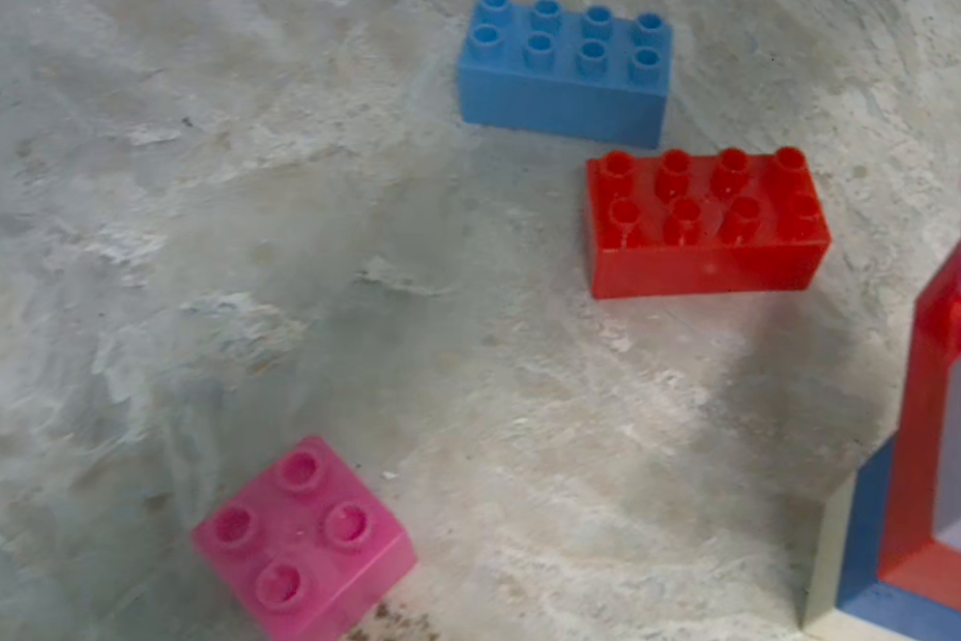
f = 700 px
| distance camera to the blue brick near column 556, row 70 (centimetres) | 20.7 |
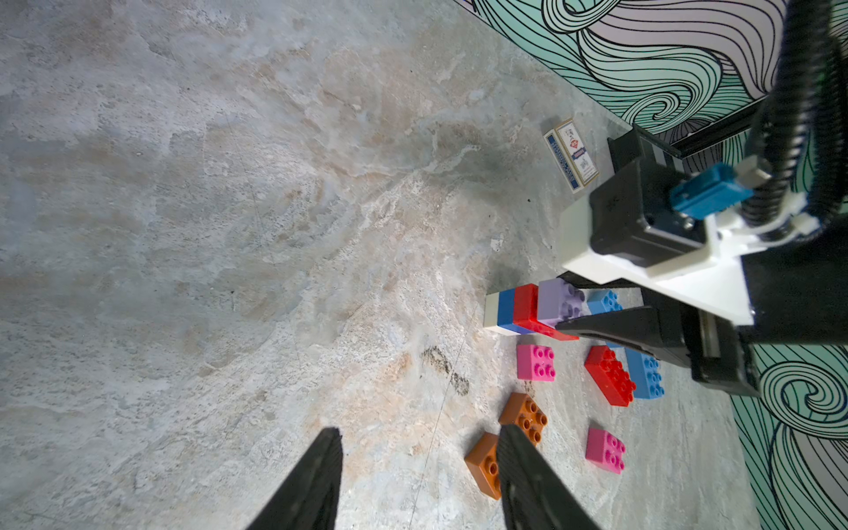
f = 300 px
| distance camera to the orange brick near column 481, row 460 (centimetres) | 24.3 |
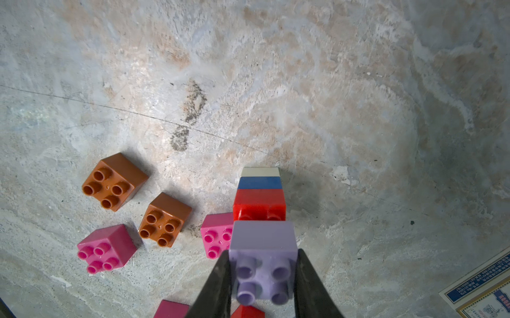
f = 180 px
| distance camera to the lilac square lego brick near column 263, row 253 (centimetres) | 8.0 |
